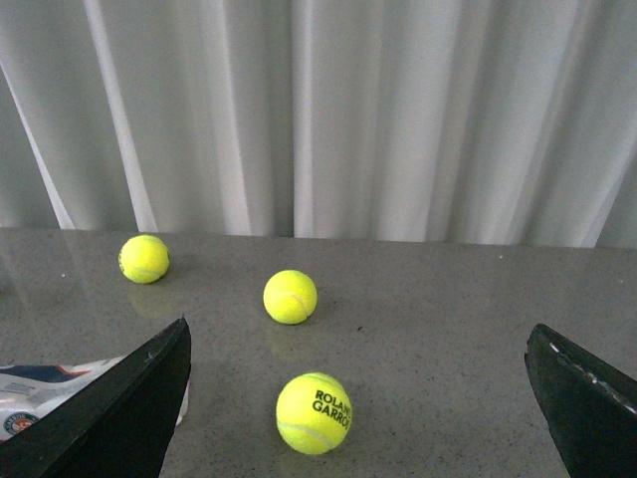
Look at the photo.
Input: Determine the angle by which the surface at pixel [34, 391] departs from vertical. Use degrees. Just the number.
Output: 69
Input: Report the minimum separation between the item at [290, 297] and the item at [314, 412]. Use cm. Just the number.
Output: 12.7
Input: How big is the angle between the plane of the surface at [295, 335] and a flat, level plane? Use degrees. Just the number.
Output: 0
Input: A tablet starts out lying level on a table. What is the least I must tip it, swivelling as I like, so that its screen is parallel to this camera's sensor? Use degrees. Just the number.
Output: 61
